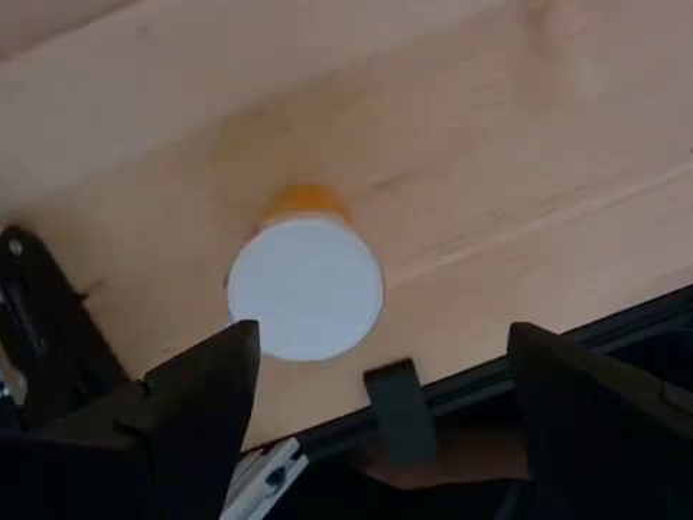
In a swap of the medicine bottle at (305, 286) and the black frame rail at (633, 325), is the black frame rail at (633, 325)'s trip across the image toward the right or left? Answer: left
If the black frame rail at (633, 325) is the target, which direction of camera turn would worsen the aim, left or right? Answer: left
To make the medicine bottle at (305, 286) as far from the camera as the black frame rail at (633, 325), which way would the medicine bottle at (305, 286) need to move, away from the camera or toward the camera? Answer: away from the camera
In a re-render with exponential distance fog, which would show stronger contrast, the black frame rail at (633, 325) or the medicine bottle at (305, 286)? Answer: the medicine bottle
